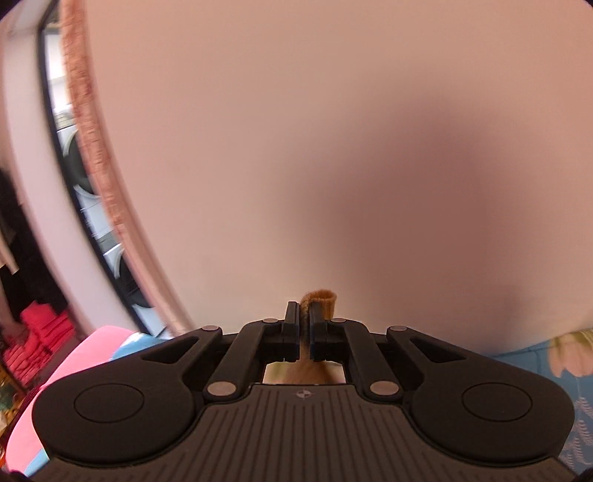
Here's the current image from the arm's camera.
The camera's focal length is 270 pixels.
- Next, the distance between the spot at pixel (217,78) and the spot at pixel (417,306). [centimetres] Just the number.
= 47.3
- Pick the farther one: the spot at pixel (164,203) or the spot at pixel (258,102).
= spot at pixel (164,203)
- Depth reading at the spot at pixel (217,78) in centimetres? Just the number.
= 34.9
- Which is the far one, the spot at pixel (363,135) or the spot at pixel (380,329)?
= spot at pixel (380,329)
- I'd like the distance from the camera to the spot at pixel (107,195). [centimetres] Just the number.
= 53.4
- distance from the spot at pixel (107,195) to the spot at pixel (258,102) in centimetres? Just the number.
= 43.8
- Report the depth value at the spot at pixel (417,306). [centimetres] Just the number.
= 42.0
